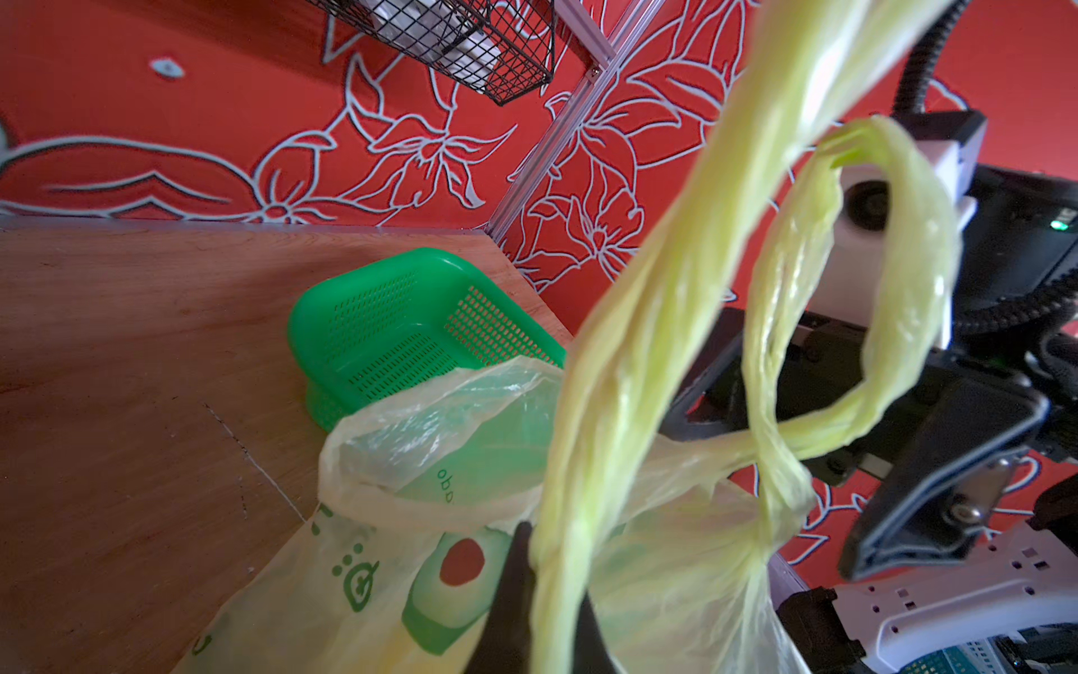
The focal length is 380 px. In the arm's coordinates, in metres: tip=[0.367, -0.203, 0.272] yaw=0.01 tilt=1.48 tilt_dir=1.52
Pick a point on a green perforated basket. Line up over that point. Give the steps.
Green perforated basket: at (413, 317)
Going straight down, the gripper lands: below the picture
Error right in the picture ≈ -0.046 m
Error up in the picture ≈ 0.353 m
Picture right, in the arm's axes = (cos(yaw), sin(yaw)) = (cos(0.01), sin(0.01)) = (1.000, 0.010)
Picture up, in the arm's axes = (-sin(yaw), cos(yaw)) = (-0.010, 1.000)
Move = error right * picture right + error up * picture up = -0.046 * (1.000, 0.010) + 0.353 * (-0.010, 1.000) = (-0.050, 0.353) m
Target = tip + move = (0.367, -0.203) + (-0.050, 0.353) = (0.317, 0.150) m
Length of the move = sqrt((-0.050)^2 + 0.353^2) = 0.357 m
Already lined up (within 0.02 m)? 0.357 >= 0.02, so no
